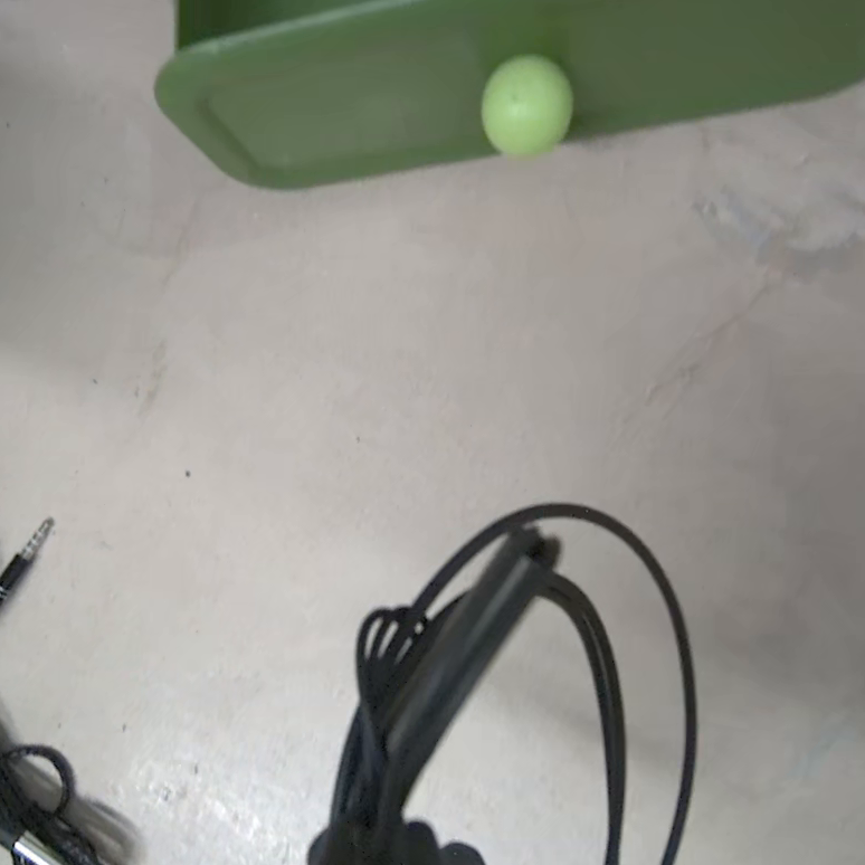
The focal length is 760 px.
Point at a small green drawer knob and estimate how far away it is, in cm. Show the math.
Pixel: (529, 86)
Edge pixels: (482, 105), (572, 105)
Span in the image = 572 - 482 = 90 px
Actual span: about 2.4 cm
Depth = focal length * actual span / span in the image = 760 * 2.4 / 90 = 20.3 cm
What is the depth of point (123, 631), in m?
0.256
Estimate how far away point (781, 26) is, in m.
0.190
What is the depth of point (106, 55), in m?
0.297
